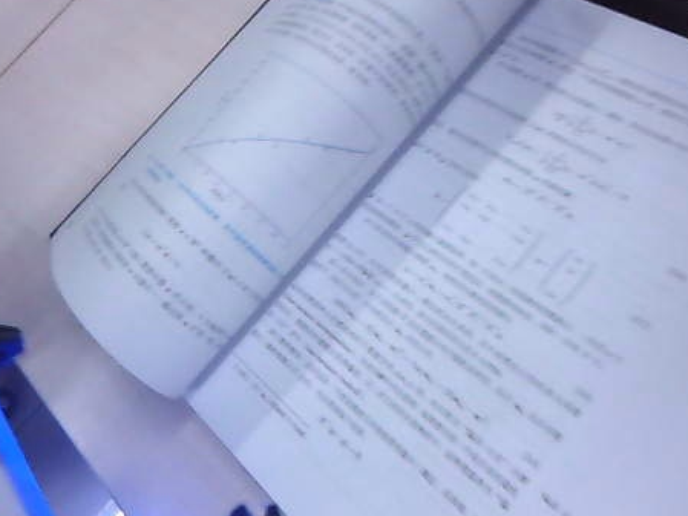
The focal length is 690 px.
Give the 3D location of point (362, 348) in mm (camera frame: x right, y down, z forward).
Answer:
(8, 38, 291)

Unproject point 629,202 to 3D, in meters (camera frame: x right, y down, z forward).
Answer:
(0.112, -0.022, 0.276)

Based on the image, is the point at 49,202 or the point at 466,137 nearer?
the point at 466,137

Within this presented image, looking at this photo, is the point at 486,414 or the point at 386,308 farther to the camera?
the point at 386,308

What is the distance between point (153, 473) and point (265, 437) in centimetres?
6.4

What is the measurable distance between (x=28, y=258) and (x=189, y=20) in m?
0.181

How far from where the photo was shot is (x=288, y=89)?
0.966ft

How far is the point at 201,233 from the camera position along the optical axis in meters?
0.283

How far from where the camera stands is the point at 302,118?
0.946 feet

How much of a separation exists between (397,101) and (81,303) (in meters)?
0.157

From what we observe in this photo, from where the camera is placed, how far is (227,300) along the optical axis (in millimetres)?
286

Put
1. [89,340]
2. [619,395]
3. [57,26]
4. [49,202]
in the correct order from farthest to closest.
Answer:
[57,26]
[49,202]
[89,340]
[619,395]

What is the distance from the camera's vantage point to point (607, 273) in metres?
0.268

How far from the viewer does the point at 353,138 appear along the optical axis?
0.291 m

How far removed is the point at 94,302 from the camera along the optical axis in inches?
11.22

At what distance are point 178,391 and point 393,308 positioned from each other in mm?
97

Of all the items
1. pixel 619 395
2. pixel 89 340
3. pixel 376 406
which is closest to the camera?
pixel 619 395

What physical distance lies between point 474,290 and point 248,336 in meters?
0.101

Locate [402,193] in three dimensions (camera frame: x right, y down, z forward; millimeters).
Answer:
(26, -29, 313)

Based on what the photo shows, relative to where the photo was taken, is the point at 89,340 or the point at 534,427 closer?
the point at 534,427

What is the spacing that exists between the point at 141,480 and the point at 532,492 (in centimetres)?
17.4

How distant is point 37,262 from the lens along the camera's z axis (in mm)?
405

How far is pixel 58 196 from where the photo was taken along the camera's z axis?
423 millimetres
